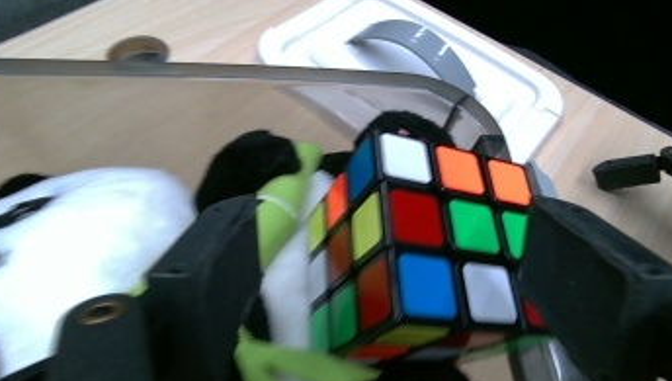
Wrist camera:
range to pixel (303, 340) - 13.5 centimeters
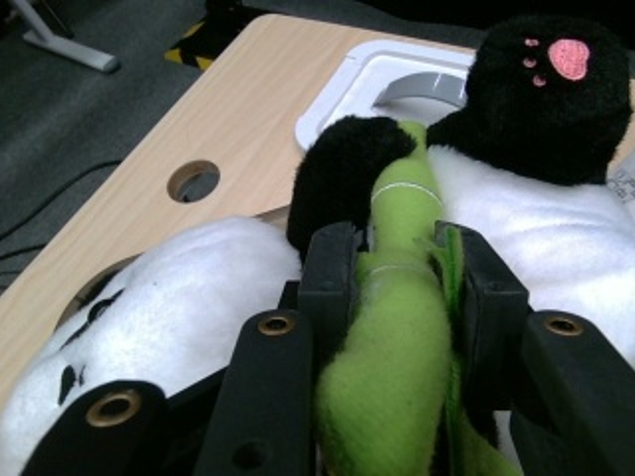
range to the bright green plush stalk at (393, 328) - 7.6 centimeters
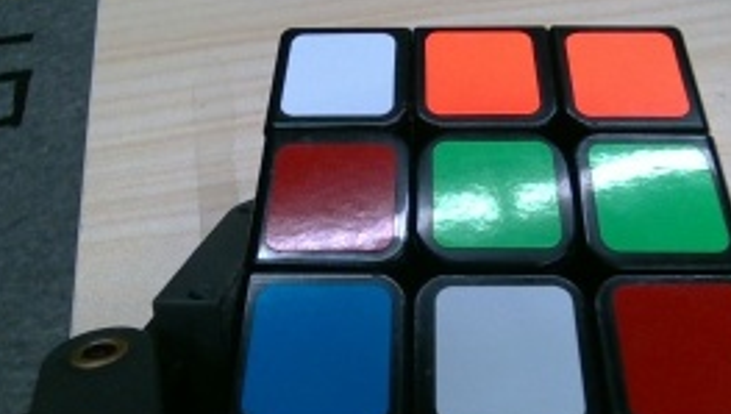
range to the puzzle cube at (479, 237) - 7.2 centimeters
